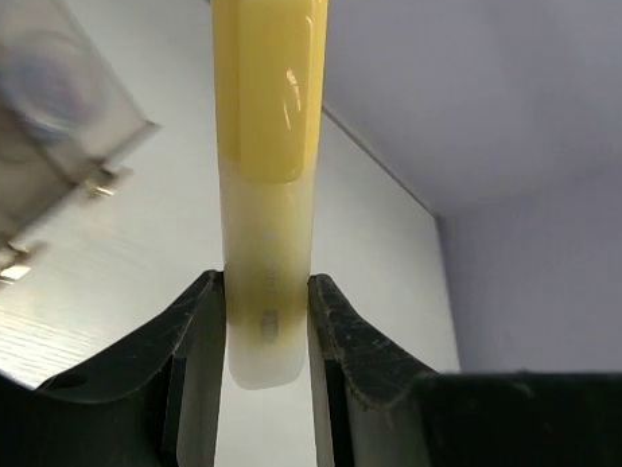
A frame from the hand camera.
1. Work out how far the rounded cap at (268, 151) is from the camera's viewpoint. (in mm)
118 mm
2. Using depth, how far is the point at (105, 408) from the point at (597, 365)? (in mm)
883 mm
3. how far away is the point at (597, 365) from the camera in this shot
(in mm)
793 mm
4. Let me know the depth of the point at (88, 429). (in mm)
47 mm
5. Is the point at (245, 6) further away from the camera than the point at (206, 80)?
Nope
6. Which one is less deep in the scene, the point at (587, 28) or the point at (31, 88)?
The point at (31, 88)
7. I want to know how far the rounded cap at (268, 151) is from the point at (88, 429). (in mm)
80 mm
